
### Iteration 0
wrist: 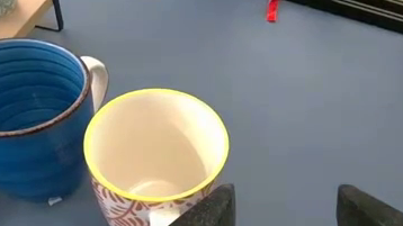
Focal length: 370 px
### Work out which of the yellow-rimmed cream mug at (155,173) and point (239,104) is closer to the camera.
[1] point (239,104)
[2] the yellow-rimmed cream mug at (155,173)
[2] the yellow-rimmed cream mug at (155,173)

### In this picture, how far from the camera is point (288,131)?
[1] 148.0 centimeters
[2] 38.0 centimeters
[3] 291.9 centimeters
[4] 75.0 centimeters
[2] 38.0 centimeters

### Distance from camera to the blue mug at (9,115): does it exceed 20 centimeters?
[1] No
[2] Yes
[2] Yes


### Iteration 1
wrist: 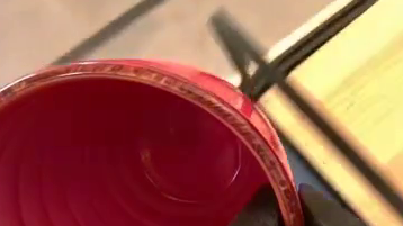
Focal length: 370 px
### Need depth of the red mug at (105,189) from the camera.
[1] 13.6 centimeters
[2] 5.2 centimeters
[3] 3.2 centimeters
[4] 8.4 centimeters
[1] 13.6 centimeters

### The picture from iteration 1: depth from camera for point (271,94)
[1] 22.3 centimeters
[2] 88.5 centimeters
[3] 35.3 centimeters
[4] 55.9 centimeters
[3] 35.3 centimeters


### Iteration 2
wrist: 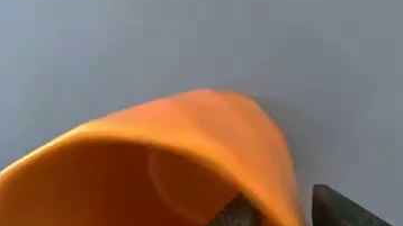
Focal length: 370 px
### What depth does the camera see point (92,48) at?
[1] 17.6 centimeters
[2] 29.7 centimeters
[1] 17.6 centimeters

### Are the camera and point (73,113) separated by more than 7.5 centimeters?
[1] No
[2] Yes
[2] Yes

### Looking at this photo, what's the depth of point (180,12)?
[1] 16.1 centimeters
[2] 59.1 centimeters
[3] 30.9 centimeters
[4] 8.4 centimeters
[1] 16.1 centimeters

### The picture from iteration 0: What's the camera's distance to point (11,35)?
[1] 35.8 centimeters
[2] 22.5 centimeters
[1] 35.8 centimeters


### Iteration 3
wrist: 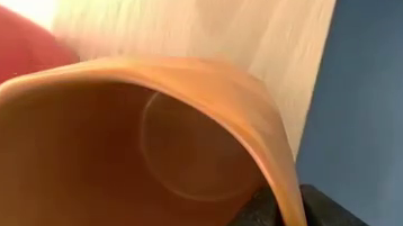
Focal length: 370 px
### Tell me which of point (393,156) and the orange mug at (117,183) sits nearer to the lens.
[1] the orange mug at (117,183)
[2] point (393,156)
[1] the orange mug at (117,183)

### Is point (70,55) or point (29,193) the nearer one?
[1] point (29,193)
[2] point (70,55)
[1] point (29,193)

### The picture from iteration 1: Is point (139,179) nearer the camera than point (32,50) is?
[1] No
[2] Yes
[2] Yes

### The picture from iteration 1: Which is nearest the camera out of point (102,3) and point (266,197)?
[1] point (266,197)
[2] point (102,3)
[1] point (266,197)

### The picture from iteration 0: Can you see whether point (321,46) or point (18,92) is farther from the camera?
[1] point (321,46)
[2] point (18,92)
[1] point (321,46)

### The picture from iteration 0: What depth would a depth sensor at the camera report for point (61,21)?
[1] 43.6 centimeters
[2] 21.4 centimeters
[1] 43.6 centimeters

